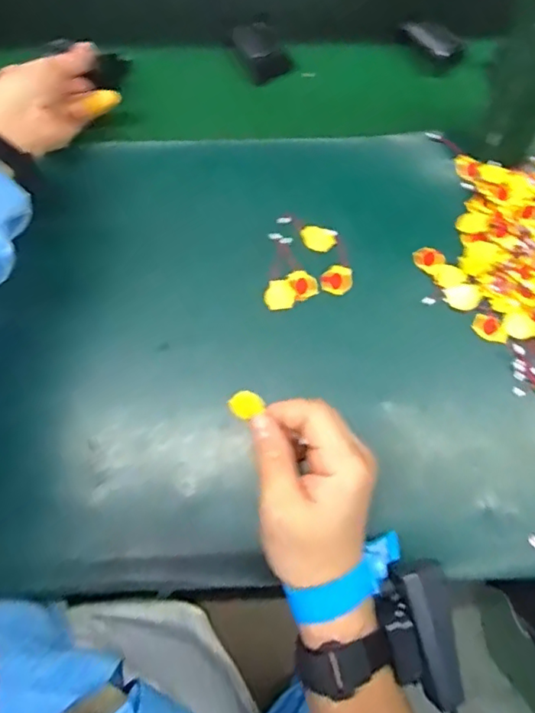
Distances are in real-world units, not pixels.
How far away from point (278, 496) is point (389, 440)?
0.416 ft

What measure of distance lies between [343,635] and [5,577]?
22.8 cm

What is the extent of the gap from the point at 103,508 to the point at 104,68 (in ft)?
1.27

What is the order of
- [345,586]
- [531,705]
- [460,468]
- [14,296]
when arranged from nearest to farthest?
1. [345,586]
2. [460,468]
3. [14,296]
4. [531,705]

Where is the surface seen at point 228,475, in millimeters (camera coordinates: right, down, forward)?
(-24, 79, 453)

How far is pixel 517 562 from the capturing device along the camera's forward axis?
399 mm

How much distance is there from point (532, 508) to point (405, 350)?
14.0 cm

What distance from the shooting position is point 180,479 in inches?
17.98

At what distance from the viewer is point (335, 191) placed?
465 millimetres

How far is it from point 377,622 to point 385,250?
0.26 meters

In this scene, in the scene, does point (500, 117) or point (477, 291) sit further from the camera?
point (477, 291)

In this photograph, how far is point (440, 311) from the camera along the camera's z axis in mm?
447

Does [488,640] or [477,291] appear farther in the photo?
[488,640]

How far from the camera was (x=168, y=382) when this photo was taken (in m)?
0.47

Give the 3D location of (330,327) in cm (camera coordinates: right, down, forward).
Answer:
(5.5, -2.8, 46.5)

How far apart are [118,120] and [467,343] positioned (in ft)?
1.28

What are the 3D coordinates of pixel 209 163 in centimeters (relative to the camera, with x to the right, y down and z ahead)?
(-5.2, -17.7, 48.7)

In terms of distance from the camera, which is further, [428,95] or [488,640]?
[488,640]

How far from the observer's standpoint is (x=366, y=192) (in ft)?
1.52

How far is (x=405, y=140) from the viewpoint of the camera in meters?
0.47

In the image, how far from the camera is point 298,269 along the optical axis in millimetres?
464

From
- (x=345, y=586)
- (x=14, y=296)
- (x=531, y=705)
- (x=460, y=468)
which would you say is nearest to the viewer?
(x=345, y=586)

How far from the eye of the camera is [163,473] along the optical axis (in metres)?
0.46
